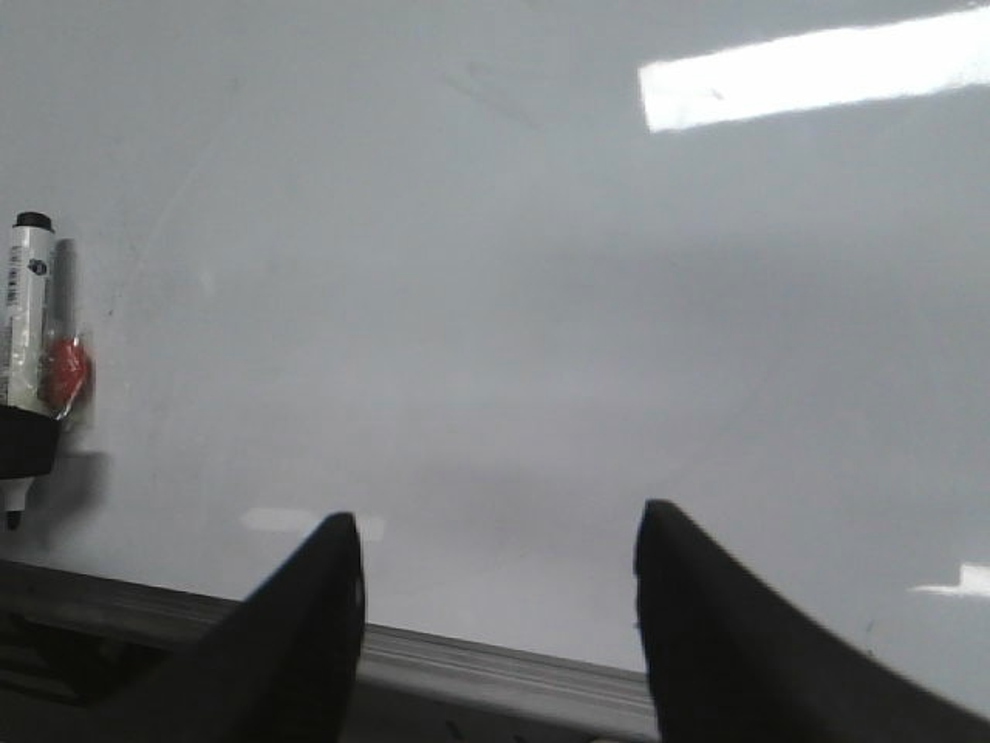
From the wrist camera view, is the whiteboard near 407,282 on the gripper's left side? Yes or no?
Yes
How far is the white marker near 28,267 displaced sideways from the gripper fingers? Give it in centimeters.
Left: 19.4 cm
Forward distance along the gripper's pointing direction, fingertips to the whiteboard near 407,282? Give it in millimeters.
155 mm
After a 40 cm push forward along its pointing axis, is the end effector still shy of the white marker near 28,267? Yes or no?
No
